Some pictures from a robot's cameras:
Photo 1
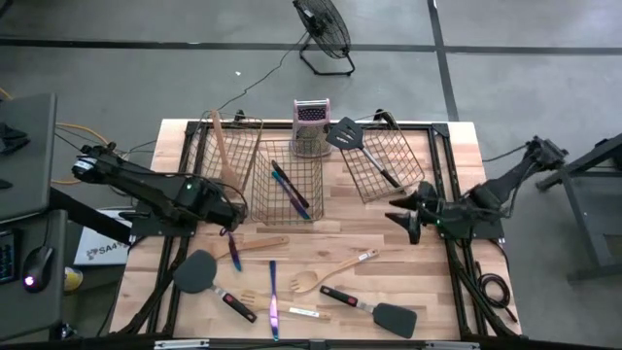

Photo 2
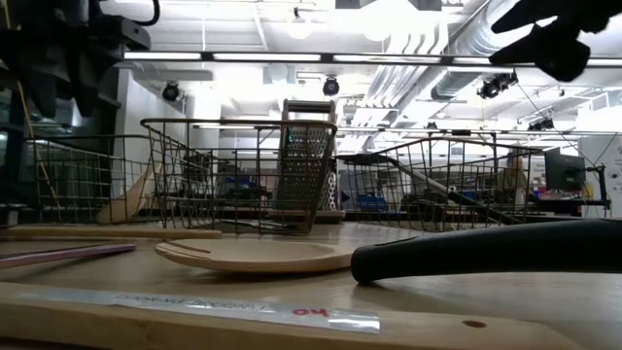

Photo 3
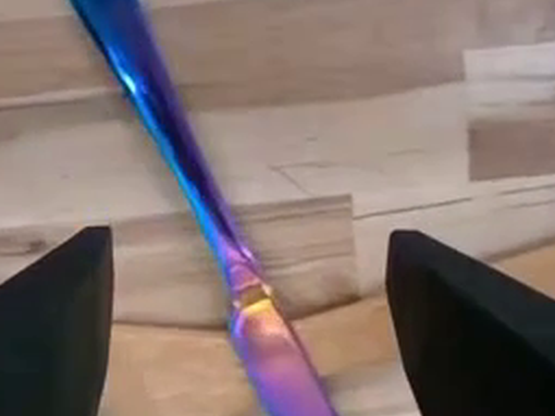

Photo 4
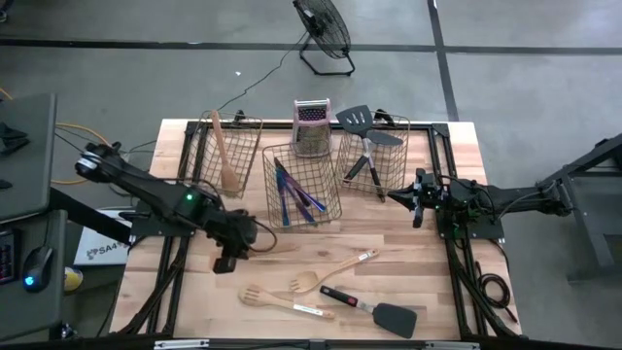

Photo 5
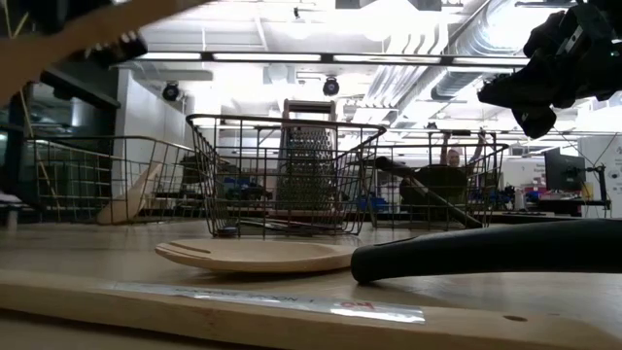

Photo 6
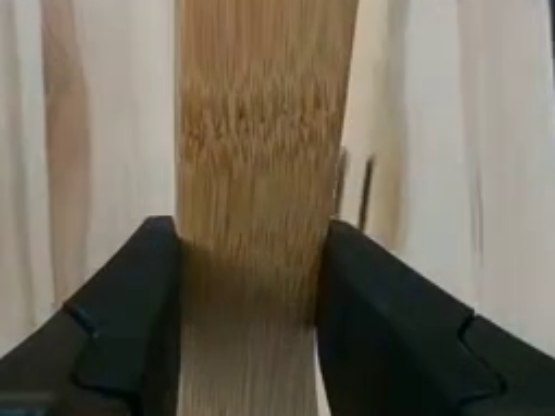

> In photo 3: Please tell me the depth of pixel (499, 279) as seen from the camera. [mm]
91 millimetres.
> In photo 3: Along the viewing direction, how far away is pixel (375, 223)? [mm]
254 millimetres.
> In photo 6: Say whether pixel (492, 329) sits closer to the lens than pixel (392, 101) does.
Yep.
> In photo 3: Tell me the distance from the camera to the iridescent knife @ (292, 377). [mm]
259 millimetres.
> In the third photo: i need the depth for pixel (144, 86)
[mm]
227 millimetres.
